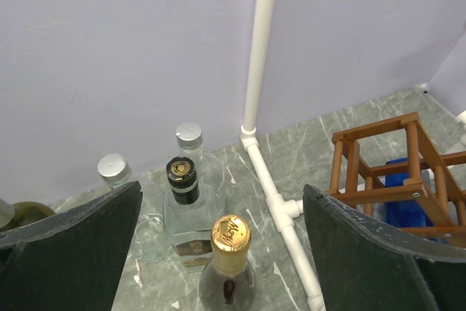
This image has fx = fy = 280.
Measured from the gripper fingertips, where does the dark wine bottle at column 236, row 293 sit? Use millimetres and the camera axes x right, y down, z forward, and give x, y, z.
[10, 125, 143]
